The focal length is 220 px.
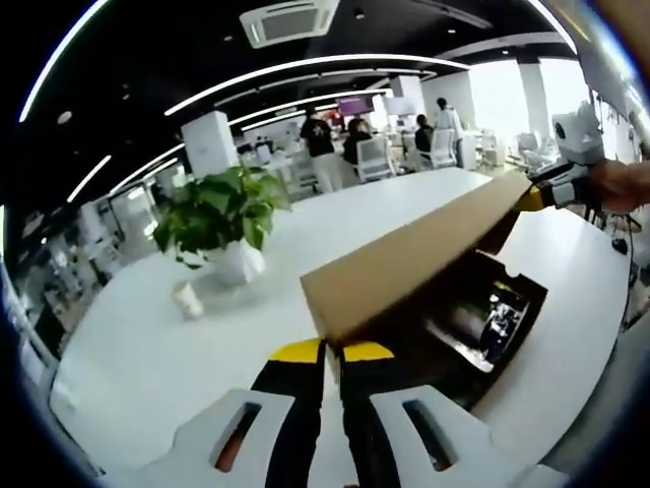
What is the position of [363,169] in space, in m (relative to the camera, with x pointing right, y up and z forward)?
(0.404, 0.967, 2.694)

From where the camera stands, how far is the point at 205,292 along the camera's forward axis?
53.6 cm

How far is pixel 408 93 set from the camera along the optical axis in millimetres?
4833

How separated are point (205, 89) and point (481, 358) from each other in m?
4.53

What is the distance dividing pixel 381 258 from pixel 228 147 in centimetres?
579.9

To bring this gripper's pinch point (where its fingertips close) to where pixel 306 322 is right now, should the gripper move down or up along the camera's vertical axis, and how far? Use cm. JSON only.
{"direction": "down", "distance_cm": 9.9}

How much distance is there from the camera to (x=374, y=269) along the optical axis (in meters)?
0.11

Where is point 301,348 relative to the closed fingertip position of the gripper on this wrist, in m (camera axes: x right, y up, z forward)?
(-0.012, 0.001, -0.031)

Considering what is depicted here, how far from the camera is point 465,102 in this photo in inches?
158.29

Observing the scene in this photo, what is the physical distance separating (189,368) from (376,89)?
7.33m

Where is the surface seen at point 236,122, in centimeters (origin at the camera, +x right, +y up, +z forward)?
(-282.5, 354.4, 517.0)

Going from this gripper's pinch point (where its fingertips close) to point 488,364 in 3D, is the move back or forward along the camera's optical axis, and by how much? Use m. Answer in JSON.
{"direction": "forward", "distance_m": 0.039}

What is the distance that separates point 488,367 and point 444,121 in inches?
147.80

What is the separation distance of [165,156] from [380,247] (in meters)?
6.63

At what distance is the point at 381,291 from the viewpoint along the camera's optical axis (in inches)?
3.94

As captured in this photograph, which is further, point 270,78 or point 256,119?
point 256,119

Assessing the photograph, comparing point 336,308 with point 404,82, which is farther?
point 404,82

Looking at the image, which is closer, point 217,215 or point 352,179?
point 217,215

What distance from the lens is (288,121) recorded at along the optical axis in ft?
18.18

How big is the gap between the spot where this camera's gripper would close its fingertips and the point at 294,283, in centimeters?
38.8

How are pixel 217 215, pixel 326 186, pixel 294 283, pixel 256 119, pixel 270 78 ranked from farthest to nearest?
pixel 256 119, pixel 270 78, pixel 326 186, pixel 294 283, pixel 217 215

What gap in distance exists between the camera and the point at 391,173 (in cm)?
285.6

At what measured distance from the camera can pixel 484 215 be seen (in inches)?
5.19

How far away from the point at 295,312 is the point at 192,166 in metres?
5.65

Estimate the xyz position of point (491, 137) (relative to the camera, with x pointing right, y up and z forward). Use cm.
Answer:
(337.5, 223.9, 324.3)

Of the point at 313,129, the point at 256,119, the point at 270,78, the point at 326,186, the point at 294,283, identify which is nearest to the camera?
the point at 294,283

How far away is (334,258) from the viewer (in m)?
0.55
